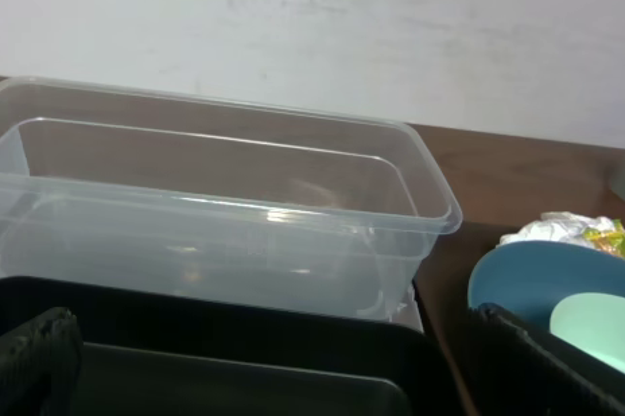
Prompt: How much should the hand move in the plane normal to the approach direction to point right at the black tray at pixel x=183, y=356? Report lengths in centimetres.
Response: left 5.2 centimetres / down 14.6 centimetres

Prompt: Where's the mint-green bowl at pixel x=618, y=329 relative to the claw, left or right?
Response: right

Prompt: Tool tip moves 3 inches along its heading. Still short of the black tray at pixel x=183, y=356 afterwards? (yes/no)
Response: yes

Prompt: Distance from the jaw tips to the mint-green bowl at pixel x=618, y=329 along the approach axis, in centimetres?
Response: 14.4 centimetres

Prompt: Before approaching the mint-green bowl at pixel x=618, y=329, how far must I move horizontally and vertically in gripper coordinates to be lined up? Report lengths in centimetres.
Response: right 23.4 centimetres / down 14.9 centimetres

